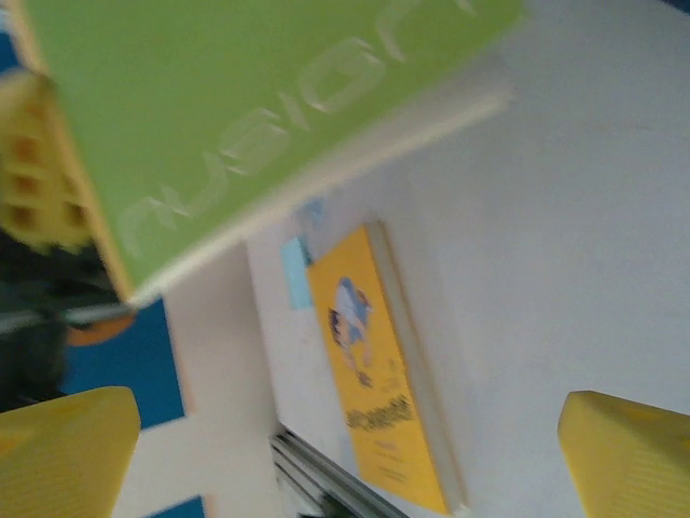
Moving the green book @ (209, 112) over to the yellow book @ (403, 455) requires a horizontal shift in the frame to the right.
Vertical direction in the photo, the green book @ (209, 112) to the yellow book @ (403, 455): down.
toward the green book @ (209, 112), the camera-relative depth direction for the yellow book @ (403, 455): closer
